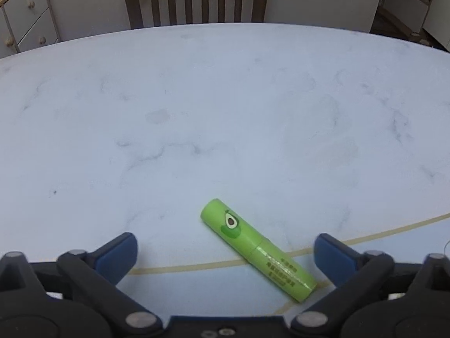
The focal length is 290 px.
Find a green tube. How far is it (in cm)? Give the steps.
Position in the image: (228, 225)
Edges: (248, 261), (267, 238)
Span in the image = √((267 - 248)² + (261 - 238)²) = 30 px
Actual span ≈ 1.7 cm
Distance = focal length × actual span / span in the image = 290 × 1.7 / 30 = 16.4 cm
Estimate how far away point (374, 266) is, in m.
0.086
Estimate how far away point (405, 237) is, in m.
0.181
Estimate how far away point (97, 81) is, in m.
0.274
